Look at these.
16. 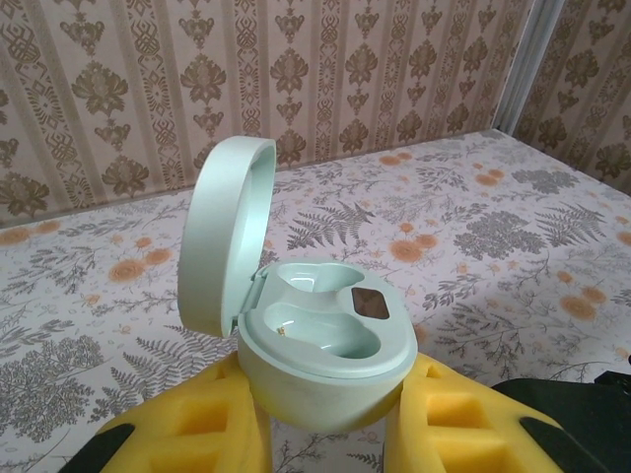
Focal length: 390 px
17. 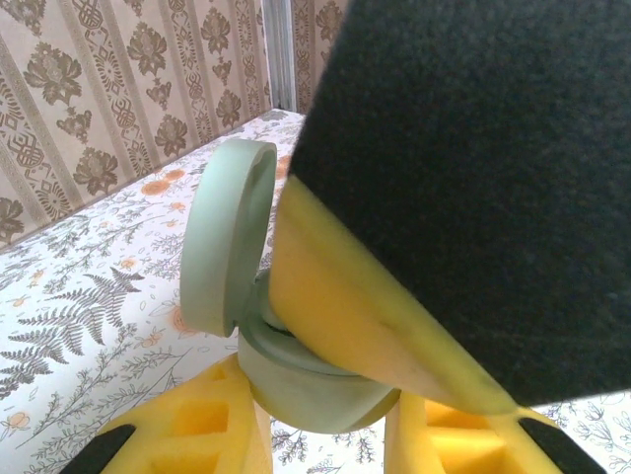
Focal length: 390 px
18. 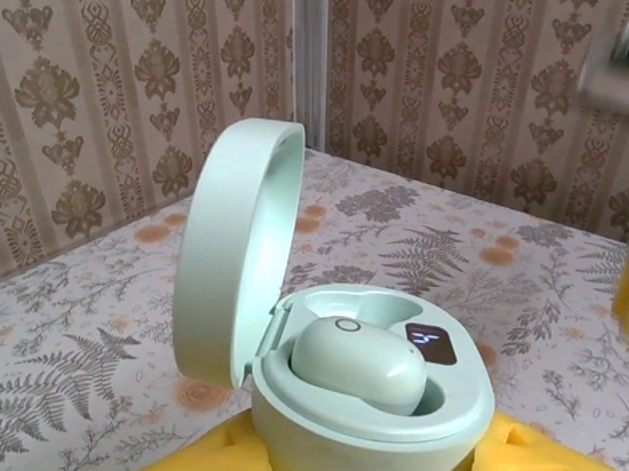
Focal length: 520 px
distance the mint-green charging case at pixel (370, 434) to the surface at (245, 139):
4.3 centimetres
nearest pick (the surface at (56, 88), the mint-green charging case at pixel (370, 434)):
the mint-green charging case at pixel (370, 434)
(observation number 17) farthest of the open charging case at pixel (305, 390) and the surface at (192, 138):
the surface at (192, 138)
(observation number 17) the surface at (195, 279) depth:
6.6 centimetres
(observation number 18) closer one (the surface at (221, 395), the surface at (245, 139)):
the surface at (245, 139)
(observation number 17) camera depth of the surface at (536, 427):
5.9 centimetres
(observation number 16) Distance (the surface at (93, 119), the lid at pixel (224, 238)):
59.0 centimetres
